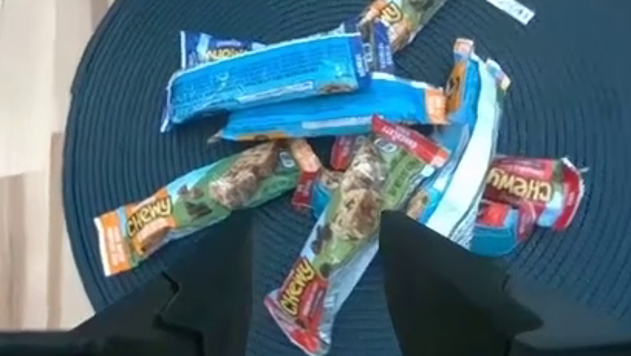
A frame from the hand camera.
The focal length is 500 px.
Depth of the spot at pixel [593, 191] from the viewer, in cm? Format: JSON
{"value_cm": 28.8}
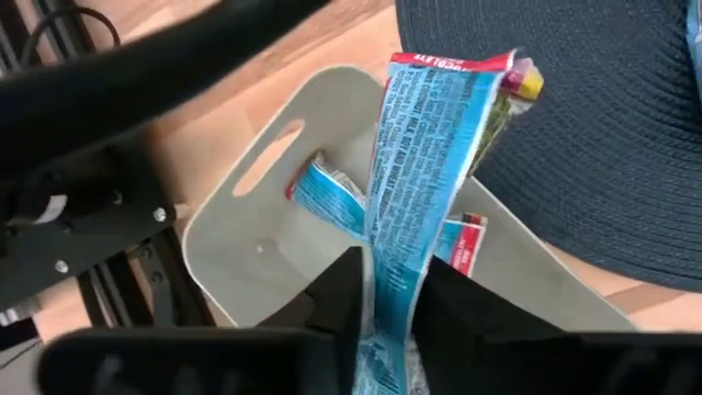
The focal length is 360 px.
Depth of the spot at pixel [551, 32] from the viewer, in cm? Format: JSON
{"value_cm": 20.9}
